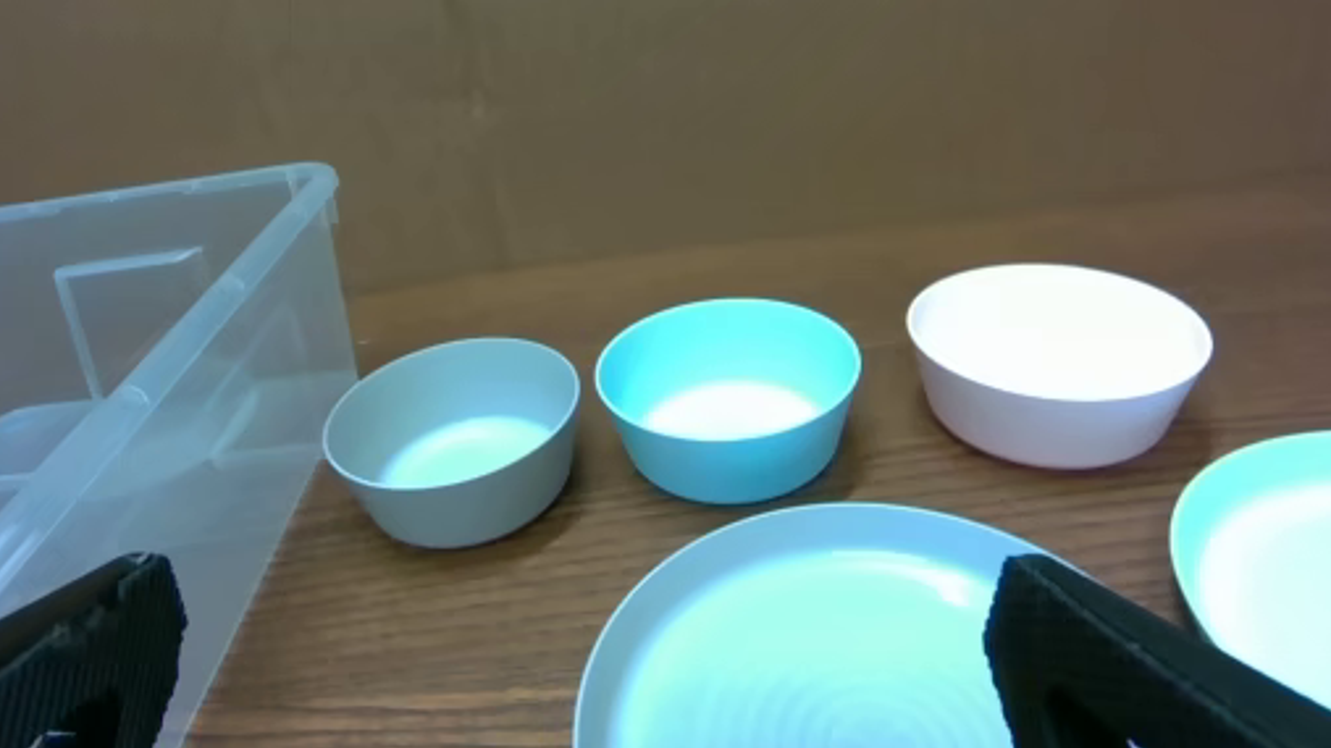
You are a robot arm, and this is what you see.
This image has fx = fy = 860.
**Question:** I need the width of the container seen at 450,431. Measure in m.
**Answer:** Something like 0.114 m.

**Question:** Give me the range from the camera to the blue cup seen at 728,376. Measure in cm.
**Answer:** 44.0 cm or so.

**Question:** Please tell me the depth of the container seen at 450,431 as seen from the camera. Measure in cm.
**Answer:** I'd estimate 44.3 cm.

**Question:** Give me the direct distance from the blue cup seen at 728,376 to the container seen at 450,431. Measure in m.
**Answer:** About 0.147 m.

